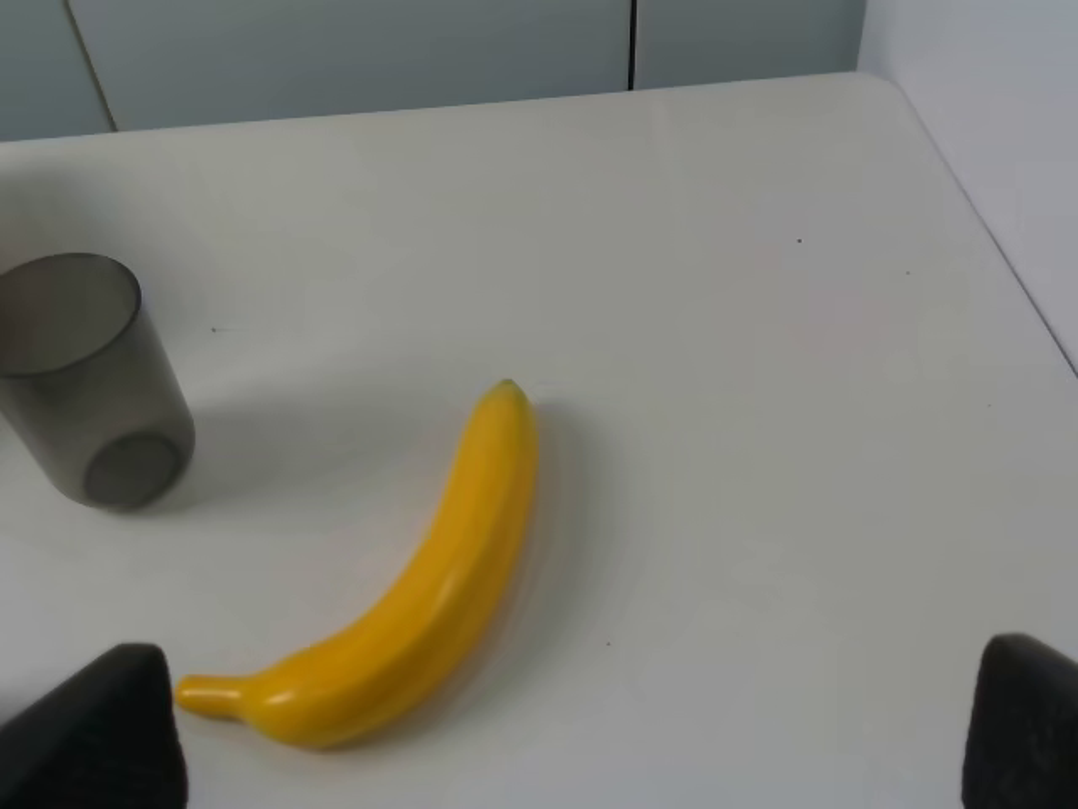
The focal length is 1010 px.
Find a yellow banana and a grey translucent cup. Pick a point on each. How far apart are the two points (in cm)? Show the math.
Yellow banana: pixel (420, 583), depth ≈ 38.8 cm
Grey translucent cup: pixel (86, 380), depth ≈ 39.3 cm
Offset across the image ≈ 15.0 cm
Depth offset = 39.3 − 38.8 = 0.5 cm
Distance = √(offset across the image² + depth offset²) = √(15.0² + 0.5²) = 15.0 cm
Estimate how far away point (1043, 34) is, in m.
0.51
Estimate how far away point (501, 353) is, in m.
0.52
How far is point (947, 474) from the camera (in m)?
0.46
